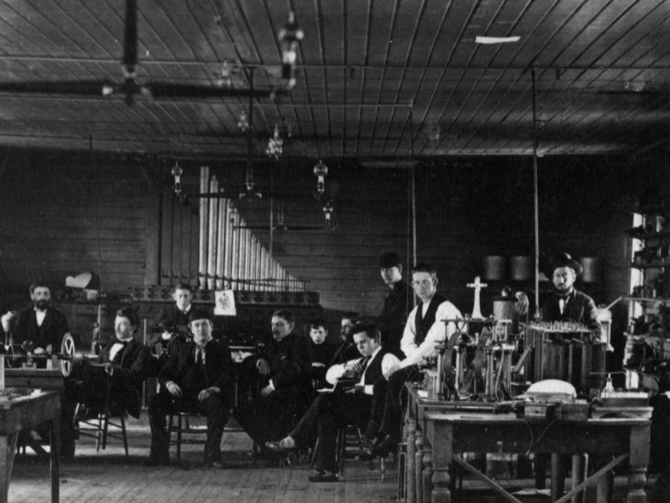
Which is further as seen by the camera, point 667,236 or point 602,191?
point 602,191

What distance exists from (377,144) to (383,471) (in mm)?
5360

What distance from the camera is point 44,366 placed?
8.30 metres

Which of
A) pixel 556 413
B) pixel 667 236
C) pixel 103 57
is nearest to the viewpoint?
pixel 556 413

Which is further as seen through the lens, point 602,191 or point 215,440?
point 602,191

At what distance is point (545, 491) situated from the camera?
24.5 ft

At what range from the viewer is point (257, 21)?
552 cm

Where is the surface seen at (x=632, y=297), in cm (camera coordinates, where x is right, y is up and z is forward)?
(329, -51, 1094)

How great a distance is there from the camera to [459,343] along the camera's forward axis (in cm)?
574

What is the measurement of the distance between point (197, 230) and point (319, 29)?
780 cm

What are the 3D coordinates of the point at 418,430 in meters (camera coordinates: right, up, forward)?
(0.54, -1.16, 6.33)

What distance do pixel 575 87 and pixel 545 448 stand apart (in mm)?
3941

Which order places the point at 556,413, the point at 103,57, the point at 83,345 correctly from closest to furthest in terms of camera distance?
the point at 556,413
the point at 103,57
the point at 83,345

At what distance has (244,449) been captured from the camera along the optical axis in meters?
9.27

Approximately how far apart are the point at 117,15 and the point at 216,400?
3958mm

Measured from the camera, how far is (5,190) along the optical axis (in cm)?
1275

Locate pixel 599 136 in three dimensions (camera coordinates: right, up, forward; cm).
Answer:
(297, 129, 1111)

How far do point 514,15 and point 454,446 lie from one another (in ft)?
7.95

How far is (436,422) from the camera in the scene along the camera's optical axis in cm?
497

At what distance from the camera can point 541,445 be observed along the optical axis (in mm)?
4985

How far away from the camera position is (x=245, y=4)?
204 inches

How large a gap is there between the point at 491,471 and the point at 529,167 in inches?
252

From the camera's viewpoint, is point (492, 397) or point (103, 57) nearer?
point (492, 397)
